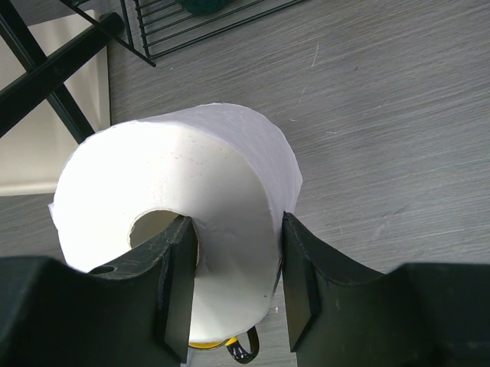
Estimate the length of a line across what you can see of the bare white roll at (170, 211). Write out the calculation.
True size ≈ 9.8 cm
Endpoints: (58, 183), (278, 239)
Apparent size = √((278 − 58)² + (239 − 183)²) = 227 px
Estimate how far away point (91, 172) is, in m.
0.125
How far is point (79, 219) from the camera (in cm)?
13.4
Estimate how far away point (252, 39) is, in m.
0.379
